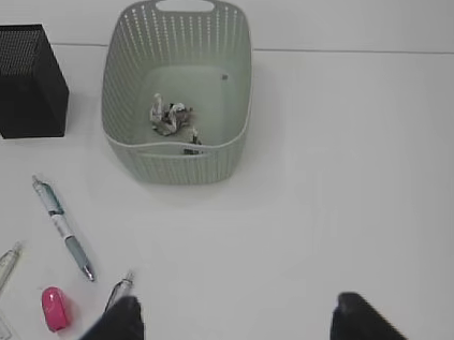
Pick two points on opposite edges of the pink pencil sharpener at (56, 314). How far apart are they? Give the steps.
Physical size ≈ 4.0 cm
Opposite edges: (56, 287), (56, 330)
Apparent size = 330 - 287 = 43 px
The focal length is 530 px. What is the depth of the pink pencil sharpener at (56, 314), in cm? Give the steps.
Distance from the camera = focal length × physical size / apparent size = 530 × 4.0 / 43 = 49.3 cm
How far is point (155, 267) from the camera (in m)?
0.552
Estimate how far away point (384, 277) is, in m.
0.546
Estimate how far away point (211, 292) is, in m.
0.539
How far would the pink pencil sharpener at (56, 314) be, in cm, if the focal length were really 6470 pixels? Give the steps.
Distance from the camera = focal length × physical size / apparent size = 6470 × 4.0 / 43 = 601.9 cm
